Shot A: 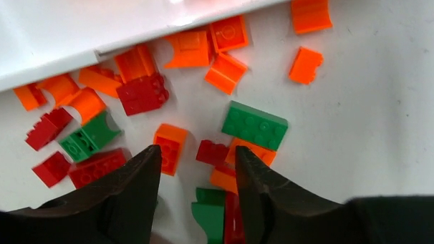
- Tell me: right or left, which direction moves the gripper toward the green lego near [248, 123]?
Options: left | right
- right
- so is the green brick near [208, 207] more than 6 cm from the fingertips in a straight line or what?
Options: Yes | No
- No
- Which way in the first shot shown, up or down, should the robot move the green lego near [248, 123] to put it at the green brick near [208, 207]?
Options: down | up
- down
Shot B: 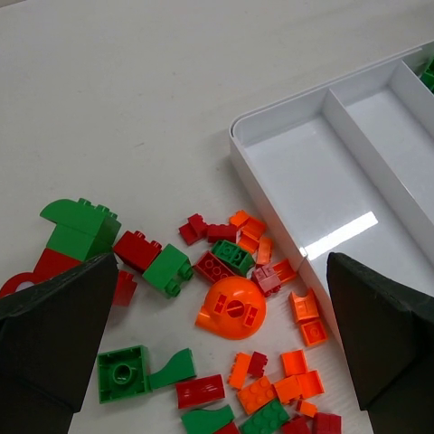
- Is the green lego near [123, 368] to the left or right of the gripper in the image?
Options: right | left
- left
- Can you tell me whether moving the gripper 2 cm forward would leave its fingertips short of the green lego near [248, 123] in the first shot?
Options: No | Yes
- No
